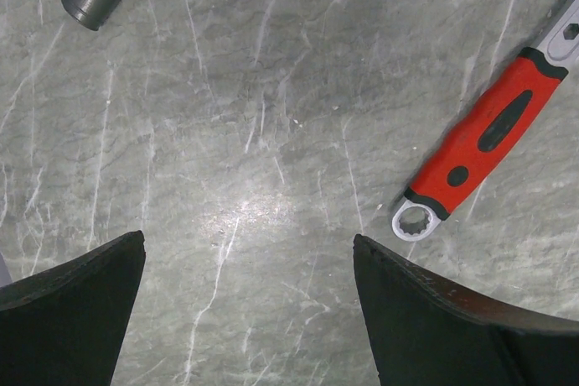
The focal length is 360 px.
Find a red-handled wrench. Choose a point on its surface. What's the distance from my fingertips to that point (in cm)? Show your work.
Where the fingertips would meet: pixel (247, 241), depth ≈ 14.9 cm
Red-handled wrench: pixel (481, 139), depth ≈ 21.8 cm
Ahead = object depth - fingertip depth = 21.8 - 14.9 = 6.9 cm
Right of the fingertips ≈ 13.9 cm
Down from the fingertips ≈ -5.3 cm
Distance = √(ahead² + right² + down²) = √(6.9² + 13.9² + (-5.3)²) = 16.4 cm
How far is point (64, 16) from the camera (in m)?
0.228
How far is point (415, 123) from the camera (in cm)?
23.3
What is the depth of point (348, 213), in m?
0.258
